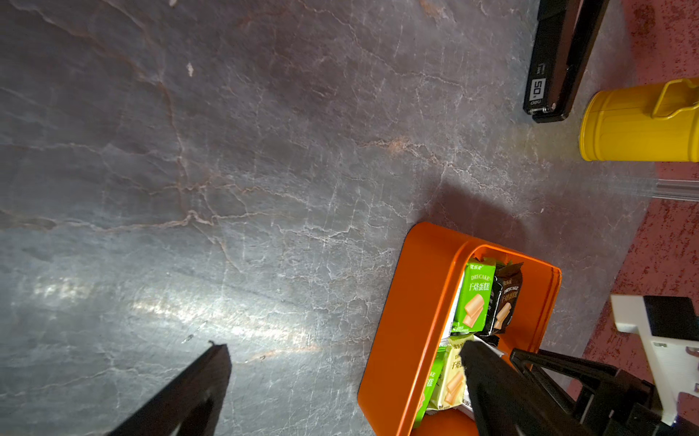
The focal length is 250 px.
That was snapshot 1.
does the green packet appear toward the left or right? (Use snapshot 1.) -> right
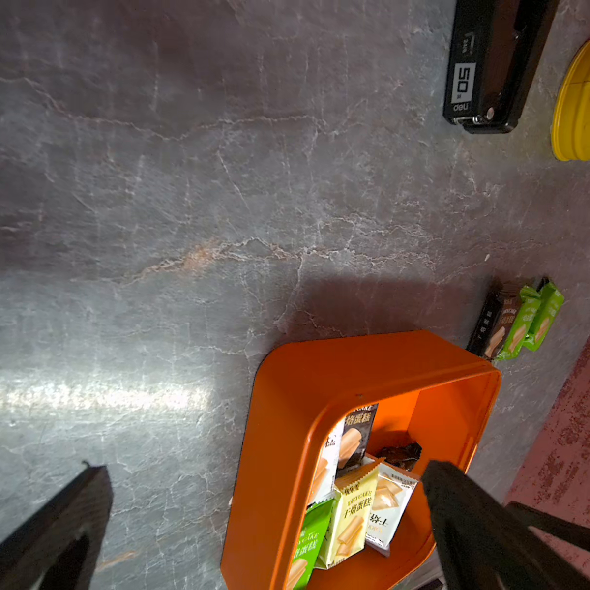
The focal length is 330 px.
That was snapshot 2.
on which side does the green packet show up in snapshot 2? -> right
